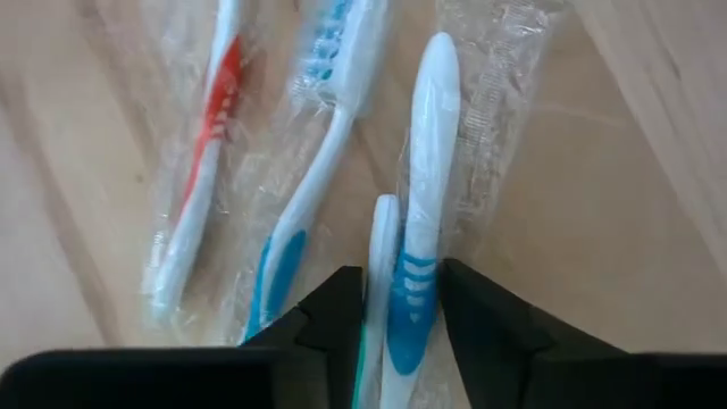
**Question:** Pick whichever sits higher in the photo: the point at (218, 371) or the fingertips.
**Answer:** The fingertips.

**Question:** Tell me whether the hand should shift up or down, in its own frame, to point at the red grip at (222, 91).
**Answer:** Up.

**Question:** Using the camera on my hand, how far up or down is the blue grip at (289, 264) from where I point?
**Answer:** Up by 0.2 cm.

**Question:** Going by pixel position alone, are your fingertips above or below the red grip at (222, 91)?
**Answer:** Below.

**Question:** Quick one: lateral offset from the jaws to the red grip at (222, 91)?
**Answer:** Left by 5.6 cm.

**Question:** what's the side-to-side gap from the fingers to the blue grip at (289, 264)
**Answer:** Left by 3.3 cm.

